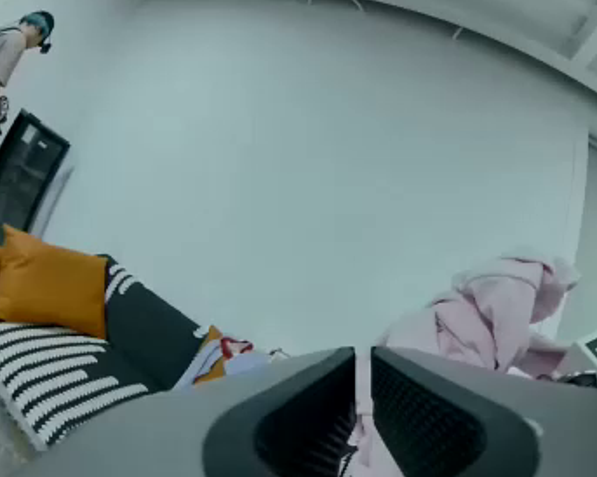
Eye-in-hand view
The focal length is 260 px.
farther of the spot at pixel <446, 63> and the spot at pixel <476, 221> - The spot at pixel <446, 63>
measured depth of the spot at pixel <307, 98> - 127.1 cm
the spot at pixel <251, 284> z-depth - 113.4 cm
distance camera to the spot at pixel <176, 101> - 150.4 cm
measured depth of the spot at pixel <308, 221> - 112.8 cm
the spot at pixel <364, 201> depth (from camera) - 108.5 cm
